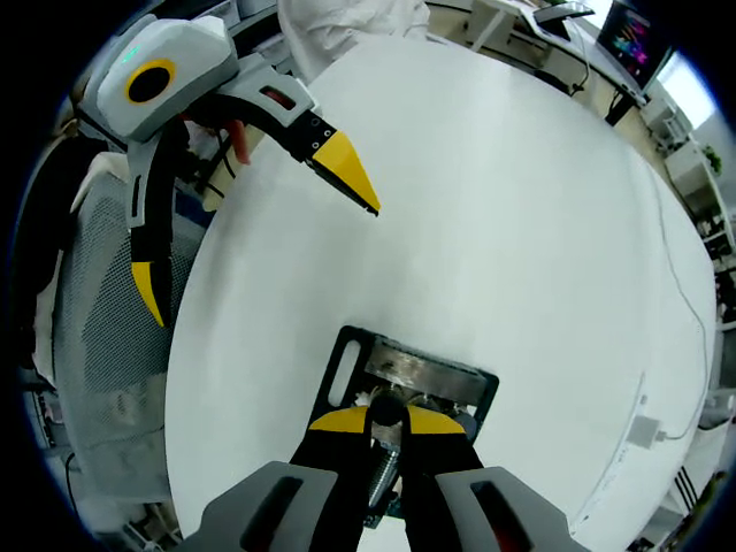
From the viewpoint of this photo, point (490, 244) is 20 cm away.
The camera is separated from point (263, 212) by 21 cm.
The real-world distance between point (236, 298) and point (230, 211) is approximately 10 cm.
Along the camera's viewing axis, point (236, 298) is 20 cm out.
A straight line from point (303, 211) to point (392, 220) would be 8 cm long.
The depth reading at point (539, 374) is 18 cm.
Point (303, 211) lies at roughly 21 cm from the camera.
